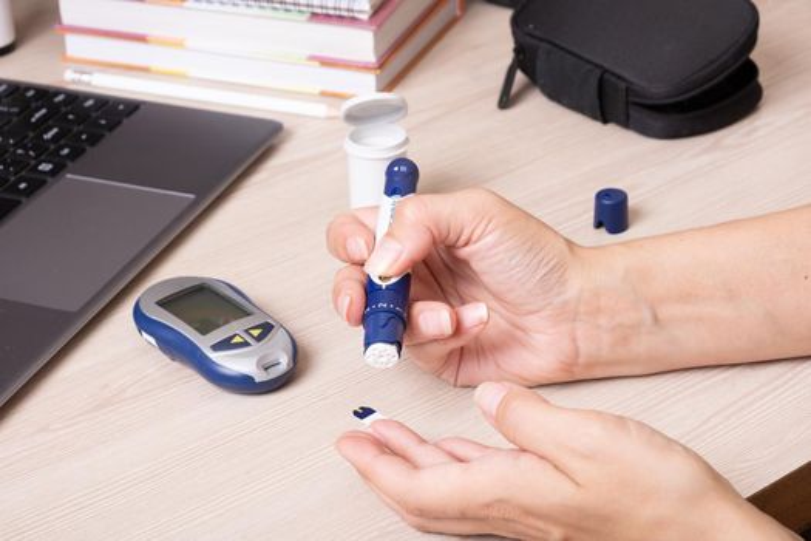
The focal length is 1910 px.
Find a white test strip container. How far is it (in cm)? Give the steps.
Pixel: (373, 144)
Endpoints: (362, 206), (380, 93)
Apparent size = √((380 - 362)² + (206 - 93)²) = 114 px
Physical size ≈ 5.9 cm
Depth = focal length · physical size / apparent size = 1910 · 5.9 / 114 = 98.9 cm
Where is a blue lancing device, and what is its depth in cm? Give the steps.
Pixel: (388, 288)
Endpoints: (379, 367), (400, 158)
Apparent size = √((400 - 379)² + (367 - 158)²) = 210 px
Physical size ≈ 9.3 cm
Depth = focal length · physical size / apparent size = 1910 · 9.3 / 210 = 84.6 cm
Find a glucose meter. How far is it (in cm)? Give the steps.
Pixel: (217, 333)
Endpoints: (141, 296), (292, 371)
Apparent size = √((292 - 141)² + (371 - 296)²) = 169 px
Physical size ≈ 7.7 cm
Depth = focal length · physical size / apparent size = 1910 · 7.7 / 169 = 87.0 cm
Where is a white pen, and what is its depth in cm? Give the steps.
Pixel: (201, 93)
Endpoints: (65, 74), (337, 115)
Apparent size = √((337 - 65)² + (115 - 74)²) = 275 px
Physical size ≈ 15.8 cm
Depth = focal length · physical size / apparent size = 1910 · 15.8 / 275 = 109.7 cm
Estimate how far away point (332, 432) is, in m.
0.841
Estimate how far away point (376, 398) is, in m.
0.861
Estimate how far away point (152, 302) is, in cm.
88.7
